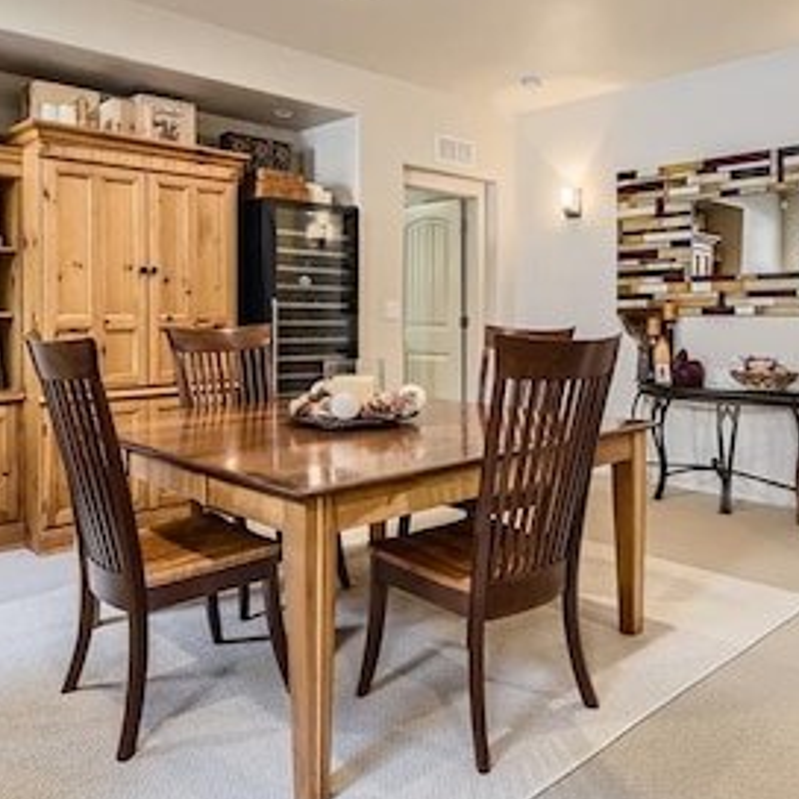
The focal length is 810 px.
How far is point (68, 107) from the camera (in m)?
3.928
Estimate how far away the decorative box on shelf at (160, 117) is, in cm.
424.6
